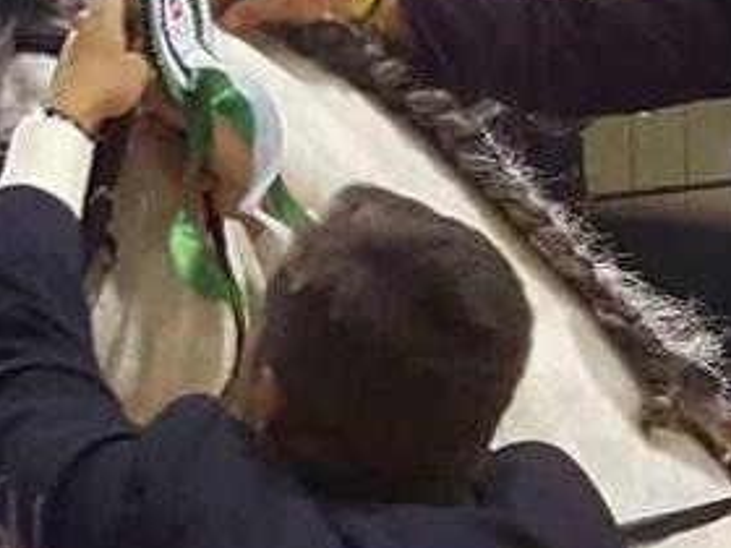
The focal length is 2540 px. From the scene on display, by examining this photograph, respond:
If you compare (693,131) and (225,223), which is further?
(693,131)

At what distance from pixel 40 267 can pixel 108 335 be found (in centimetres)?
27

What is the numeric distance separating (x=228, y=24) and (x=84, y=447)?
686mm

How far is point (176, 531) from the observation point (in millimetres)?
1497

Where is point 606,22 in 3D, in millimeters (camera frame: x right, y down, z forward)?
(220, -230, 2306)

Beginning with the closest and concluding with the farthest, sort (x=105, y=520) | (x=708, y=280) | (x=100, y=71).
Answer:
(x=105, y=520) < (x=100, y=71) < (x=708, y=280)

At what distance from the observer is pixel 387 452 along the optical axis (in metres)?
1.55

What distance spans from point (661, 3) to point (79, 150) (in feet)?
2.27

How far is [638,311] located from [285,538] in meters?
0.74

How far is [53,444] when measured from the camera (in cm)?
156

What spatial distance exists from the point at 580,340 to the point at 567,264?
2.7 inches

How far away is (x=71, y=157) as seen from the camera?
1829 mm

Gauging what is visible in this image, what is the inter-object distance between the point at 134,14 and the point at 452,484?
524 millimetres

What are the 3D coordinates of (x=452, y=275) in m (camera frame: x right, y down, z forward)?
(0.05, 0.00, 1.56)

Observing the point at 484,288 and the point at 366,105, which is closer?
the point at 484,288

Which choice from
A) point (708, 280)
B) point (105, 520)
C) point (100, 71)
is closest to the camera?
point (105, 520)

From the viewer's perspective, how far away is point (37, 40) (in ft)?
6.58

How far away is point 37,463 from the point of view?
1.56 m

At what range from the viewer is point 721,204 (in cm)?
1752

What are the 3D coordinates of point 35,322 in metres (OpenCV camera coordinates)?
(-0.21, 0.03, 1.67)

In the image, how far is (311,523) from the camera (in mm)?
1508

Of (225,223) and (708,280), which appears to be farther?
(708,280)

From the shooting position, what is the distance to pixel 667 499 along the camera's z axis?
80.6 inches
